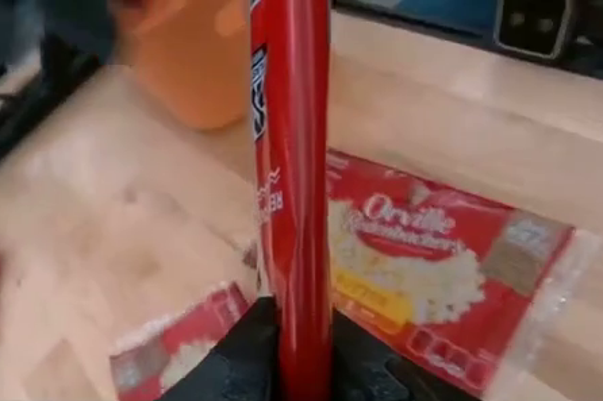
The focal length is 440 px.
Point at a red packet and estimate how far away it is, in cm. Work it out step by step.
Location: (166, 350)
Edges: (116, 392), (239, 289)
Size in the image = √((239 − 116)² + (392 − 289)²) = 160 px
Actual size ≈ 10.6 cm
Depth = focal length × actual size / size in the image = 440 × 10.6 / 160 = 29.1 cm
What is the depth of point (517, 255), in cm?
23.1
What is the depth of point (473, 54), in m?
0.33
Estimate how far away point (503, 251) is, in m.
0.23
